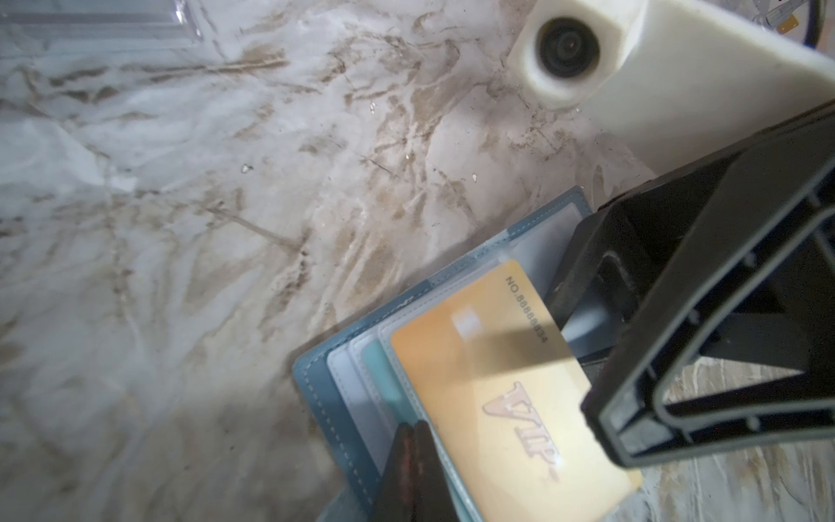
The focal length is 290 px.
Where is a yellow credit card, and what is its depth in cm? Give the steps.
Location: (491, 366)
Edges: (446, 449), (583, 373)
Size in the image = √((583 − 446)² + (449 − 373)²) = 157 px
Physical size ≈ 5.1 cm
Depth = focal length × physical size ÷ size in the image = 290 × 5.1 ÷ 157 = 9.4 cm
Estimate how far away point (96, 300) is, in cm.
8.6
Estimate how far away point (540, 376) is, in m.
0.097
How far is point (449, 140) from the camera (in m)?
0.151
